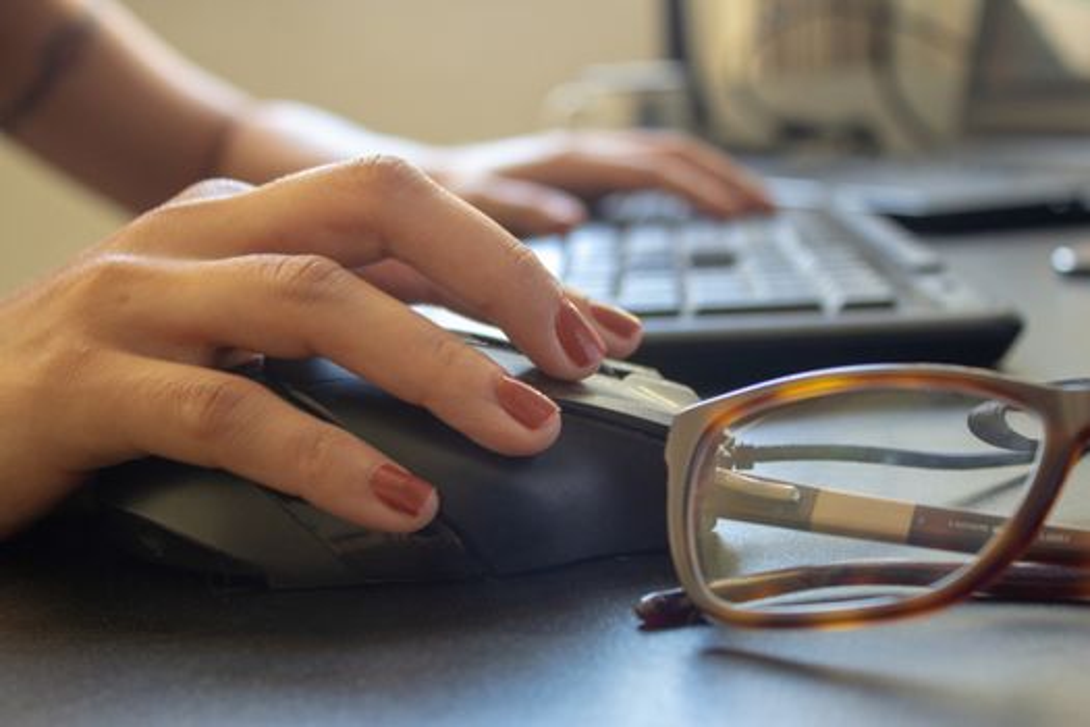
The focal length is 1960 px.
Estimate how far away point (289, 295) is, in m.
0.328
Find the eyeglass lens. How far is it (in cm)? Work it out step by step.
Location: (856, 497)
Opposite edges: (690, 534), (1039, 451)
Size in pixels = √((1039 - 690)² + (534 - 451)²) = 359 px
Real size ≈ 5.9 cm
Depth = focal length × real size / size in pixels = 1960 × 5.9 / 359 = 32.2 cm
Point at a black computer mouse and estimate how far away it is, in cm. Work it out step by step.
Location: (466, 478)
Opposite edges: (109, 524), (661, 462)
Size in pixels = √((661 - 109)² + (524 - 462)²) = 555 px
Real size ≈ 9.1 cm
Depth = focal length × real size / size in pixels = 1960 × 9.1 / 555 = 32.1 cm
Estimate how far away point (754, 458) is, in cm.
32.6
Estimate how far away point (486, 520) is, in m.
0.316
